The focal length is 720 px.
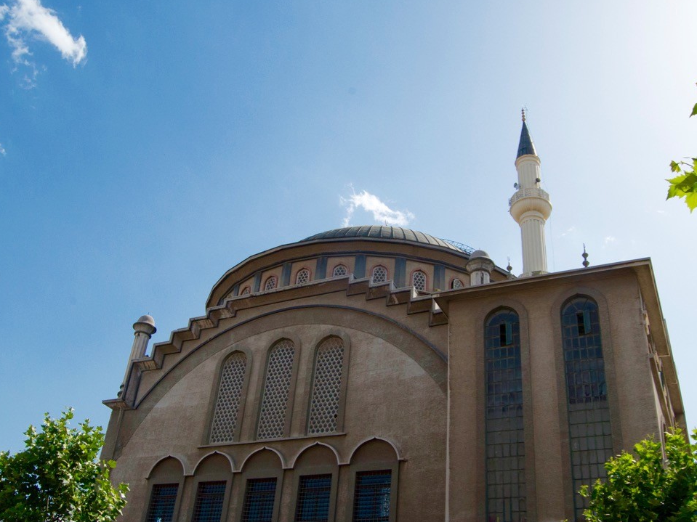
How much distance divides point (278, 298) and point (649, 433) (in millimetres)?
11194

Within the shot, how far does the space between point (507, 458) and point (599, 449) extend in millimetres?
1835

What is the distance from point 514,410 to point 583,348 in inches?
79.5

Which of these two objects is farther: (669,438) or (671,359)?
(671,359)

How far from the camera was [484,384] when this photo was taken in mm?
15967

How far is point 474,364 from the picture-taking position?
1632 centimetres

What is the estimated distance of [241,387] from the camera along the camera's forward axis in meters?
20.3

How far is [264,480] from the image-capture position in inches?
717

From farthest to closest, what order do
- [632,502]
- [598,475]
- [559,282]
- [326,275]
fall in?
[326,275] > [559,282] > [598,475] > [632,502]

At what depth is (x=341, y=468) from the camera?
17.2 meters

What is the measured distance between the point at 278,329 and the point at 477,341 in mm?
6529

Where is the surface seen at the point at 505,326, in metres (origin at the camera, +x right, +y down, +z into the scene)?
(3.65, 1.53, 16.71)

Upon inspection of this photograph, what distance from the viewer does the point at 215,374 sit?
20.9 metres

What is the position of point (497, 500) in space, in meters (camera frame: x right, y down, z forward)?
(3.01, 4.85, 14.42)

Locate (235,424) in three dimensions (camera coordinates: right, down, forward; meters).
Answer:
(-3.12, 4.51, 19.62)

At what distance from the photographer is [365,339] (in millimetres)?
19027

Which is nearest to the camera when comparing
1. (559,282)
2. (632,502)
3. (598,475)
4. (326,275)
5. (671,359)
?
(632,502)

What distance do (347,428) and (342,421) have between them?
250 millimetres

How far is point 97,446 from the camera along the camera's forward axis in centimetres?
1540

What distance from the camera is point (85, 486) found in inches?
588

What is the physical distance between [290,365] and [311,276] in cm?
632

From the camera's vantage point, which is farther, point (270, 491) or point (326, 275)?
point (326, 275)

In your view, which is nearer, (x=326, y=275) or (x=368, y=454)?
(x=368, y=454)
